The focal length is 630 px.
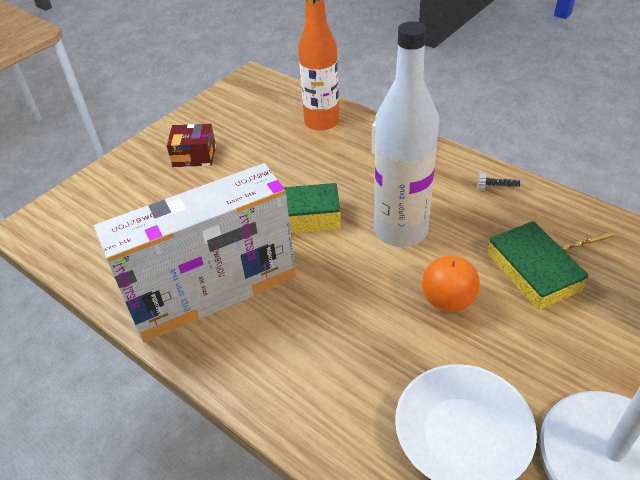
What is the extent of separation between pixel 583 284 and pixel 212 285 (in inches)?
18.02

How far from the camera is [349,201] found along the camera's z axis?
938 mm

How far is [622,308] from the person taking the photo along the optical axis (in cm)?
77.8

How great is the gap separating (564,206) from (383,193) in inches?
11.17

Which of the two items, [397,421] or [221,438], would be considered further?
[221,438]

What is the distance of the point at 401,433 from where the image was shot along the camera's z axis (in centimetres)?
65.5

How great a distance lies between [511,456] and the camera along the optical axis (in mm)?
643

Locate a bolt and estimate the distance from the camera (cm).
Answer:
(495,182), 92.5 cm

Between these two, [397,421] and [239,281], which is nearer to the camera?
[397,421]

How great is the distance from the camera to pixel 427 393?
69.7 centimetres

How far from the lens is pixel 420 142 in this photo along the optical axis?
0.743m

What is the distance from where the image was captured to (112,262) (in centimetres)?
67.5

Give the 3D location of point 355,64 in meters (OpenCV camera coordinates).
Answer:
(0.138, -0.684, 2.473)

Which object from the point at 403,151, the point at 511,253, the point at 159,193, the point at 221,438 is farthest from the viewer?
the point at 221,438

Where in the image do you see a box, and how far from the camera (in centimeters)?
[200, 250], 72.5 centimeters

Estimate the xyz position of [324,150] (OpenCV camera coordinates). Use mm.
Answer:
(7, -145, 1025)

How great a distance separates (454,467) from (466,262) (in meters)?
0.240

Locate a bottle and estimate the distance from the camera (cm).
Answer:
[405, 147], 74.6 cm

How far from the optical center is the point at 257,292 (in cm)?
82.1

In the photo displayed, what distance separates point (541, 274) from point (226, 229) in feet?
1.272
